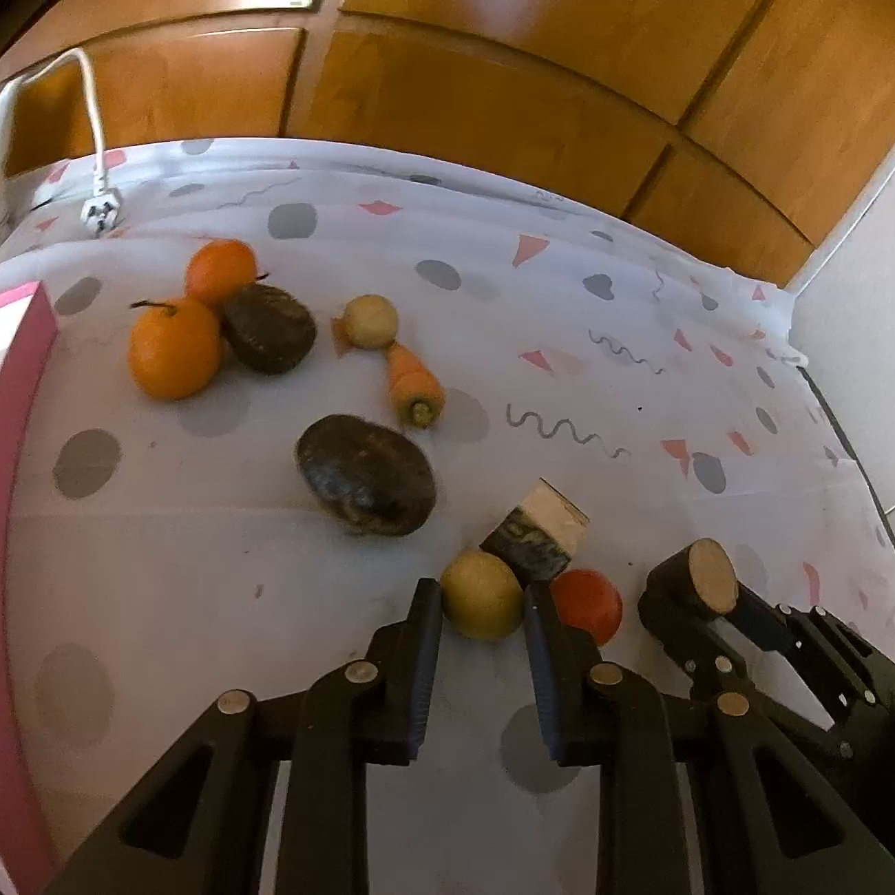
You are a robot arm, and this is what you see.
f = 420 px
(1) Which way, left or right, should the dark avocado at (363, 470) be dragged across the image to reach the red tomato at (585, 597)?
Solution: Right.
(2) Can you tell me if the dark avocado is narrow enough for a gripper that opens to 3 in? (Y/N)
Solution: Y.
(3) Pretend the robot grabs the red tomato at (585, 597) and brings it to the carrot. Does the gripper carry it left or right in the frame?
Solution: Left.
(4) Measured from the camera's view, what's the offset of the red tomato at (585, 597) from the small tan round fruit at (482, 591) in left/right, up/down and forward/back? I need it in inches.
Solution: 1.3 in right; 0.2 in down; 0.4 in forward.
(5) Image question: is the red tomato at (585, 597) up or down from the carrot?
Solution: Down.
